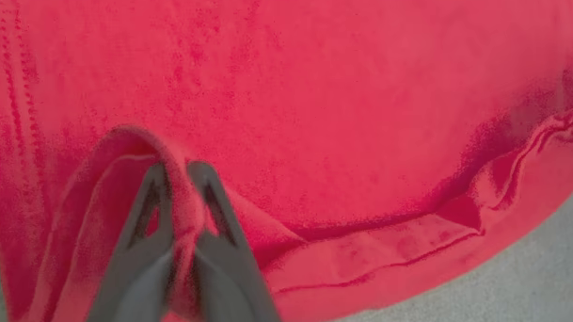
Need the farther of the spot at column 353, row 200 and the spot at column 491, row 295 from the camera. The spot at column 491, row 295.
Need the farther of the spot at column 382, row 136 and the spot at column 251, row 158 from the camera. The spot at column 382, row 136.
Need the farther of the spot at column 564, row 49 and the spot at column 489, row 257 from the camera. The spot at column 564, row 49.
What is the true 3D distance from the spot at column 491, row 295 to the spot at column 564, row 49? 0.176 metres.
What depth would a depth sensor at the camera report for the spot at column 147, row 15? 0.153 metres.
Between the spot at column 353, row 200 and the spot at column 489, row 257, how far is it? 0.091 metres.
